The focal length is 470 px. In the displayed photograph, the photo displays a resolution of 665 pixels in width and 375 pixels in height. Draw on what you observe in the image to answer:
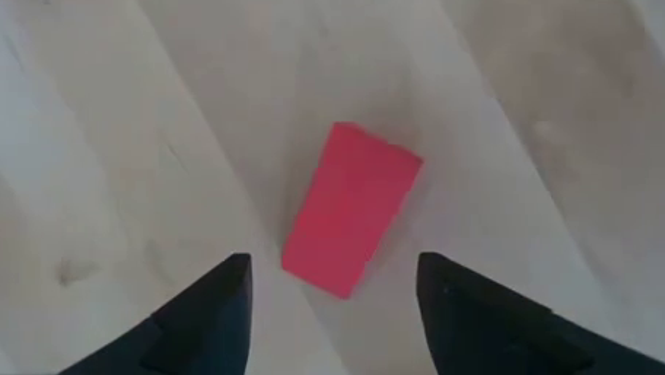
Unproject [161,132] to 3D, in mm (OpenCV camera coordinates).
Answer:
(-68, -22, 184)

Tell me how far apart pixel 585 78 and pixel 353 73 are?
7.6 cm

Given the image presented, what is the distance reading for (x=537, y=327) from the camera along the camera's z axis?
2.80 inches

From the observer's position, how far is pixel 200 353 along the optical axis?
0.200 feet

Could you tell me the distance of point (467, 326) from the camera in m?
0.084

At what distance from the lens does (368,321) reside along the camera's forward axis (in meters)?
0.182

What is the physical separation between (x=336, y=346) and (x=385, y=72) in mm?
105

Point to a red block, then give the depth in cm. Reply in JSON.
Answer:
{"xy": [352, 207], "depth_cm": 17.0}

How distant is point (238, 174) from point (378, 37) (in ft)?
0.236

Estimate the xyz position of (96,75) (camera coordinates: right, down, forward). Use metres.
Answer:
(-0.095, -0.045, 0.184)

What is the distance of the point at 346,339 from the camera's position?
0.603 ft

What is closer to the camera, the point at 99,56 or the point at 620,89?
the point at 620,89

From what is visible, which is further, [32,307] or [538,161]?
[32,307]

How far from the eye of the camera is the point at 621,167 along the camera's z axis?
0.541 ft

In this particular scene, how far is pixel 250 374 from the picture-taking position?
0.191 meters

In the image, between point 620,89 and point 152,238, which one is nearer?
point 620,89

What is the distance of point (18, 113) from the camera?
0.191 meters

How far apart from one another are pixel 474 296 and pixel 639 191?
115 mm
